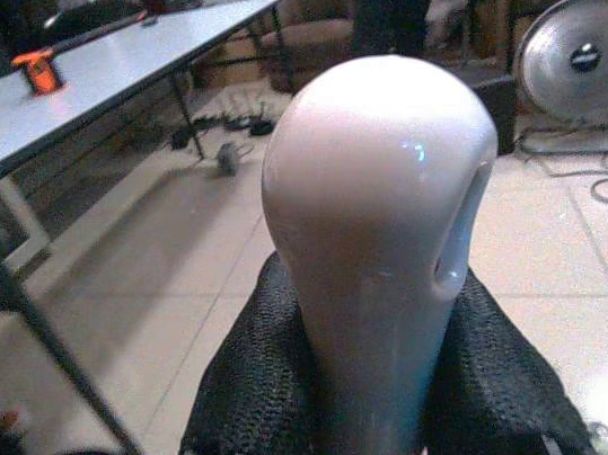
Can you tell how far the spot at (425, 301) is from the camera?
5.6 centimeters.
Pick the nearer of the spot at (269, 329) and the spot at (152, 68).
The spot at (269, 329).
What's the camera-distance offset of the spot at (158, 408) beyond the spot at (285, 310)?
94.0 centimeters.
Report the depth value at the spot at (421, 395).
6.5 centimeters.
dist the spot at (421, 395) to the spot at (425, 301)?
1.8 centimeters.
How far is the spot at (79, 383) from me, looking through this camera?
79.8 centimeters.
